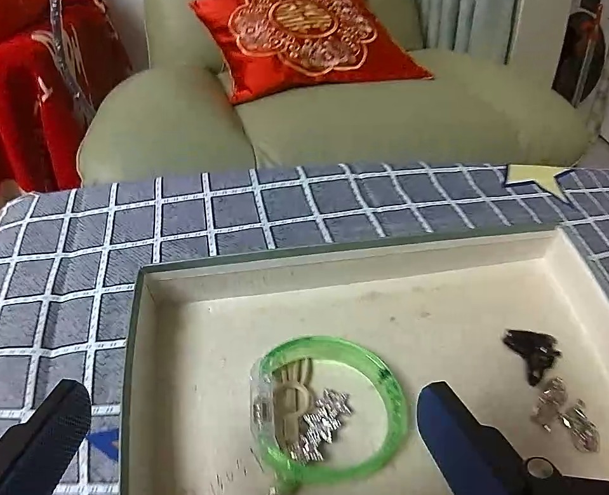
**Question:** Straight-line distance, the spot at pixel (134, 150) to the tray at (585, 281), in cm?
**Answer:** about 51.3 cm

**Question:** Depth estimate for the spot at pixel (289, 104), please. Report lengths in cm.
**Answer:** about 65.3 cm

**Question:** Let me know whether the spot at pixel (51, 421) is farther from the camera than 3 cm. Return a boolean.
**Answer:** true

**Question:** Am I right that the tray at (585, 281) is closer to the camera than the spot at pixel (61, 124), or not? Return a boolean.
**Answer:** true

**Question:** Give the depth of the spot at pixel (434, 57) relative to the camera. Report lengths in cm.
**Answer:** about 88.3 cm

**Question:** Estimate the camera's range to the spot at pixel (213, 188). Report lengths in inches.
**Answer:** about 12.2 in

